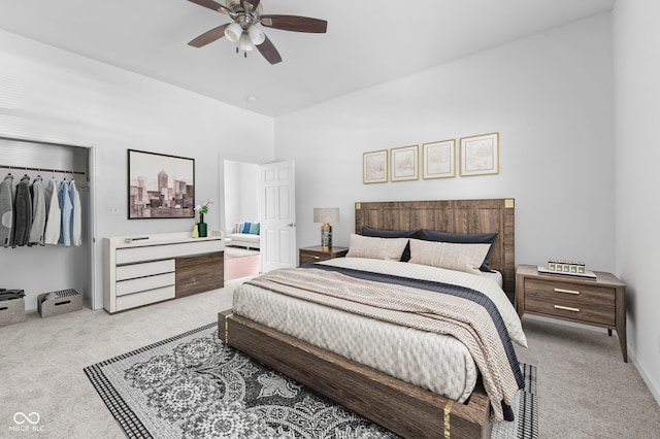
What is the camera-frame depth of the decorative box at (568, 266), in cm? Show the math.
Opposite edges: (547, 265), (585, 268)
Real span across the view ≈ 33.0 cm
Apparent span = √((585 - 547)² + (268 - 265)²) = 38 px
Focal length ≈ 300 px
Distance from the camera = focal length · real span / apparent span = 300 · 33.0 / 38 = 260.5 cm
